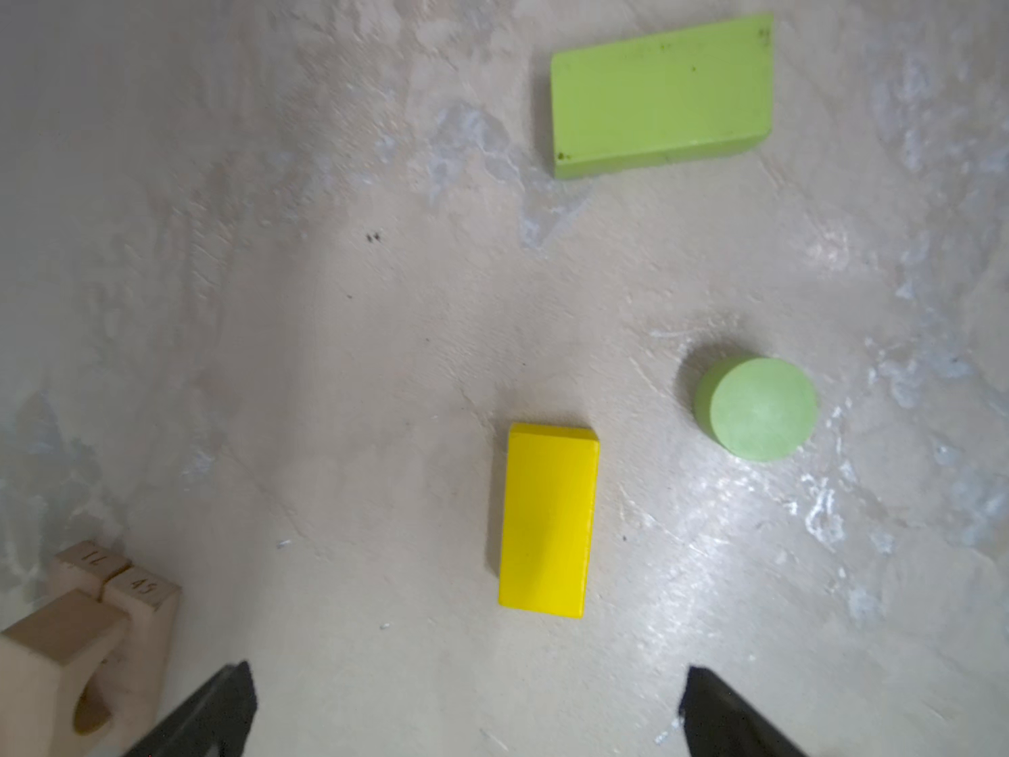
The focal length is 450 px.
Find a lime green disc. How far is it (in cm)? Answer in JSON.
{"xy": [756, 396], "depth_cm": 13.8}
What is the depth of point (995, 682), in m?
0.15
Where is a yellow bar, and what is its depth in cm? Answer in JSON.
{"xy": [553, 458], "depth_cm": 15.1}
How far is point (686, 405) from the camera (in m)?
0.16
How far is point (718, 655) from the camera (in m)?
0.17
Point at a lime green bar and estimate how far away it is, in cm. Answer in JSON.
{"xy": [665, 97], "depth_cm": 13.0}
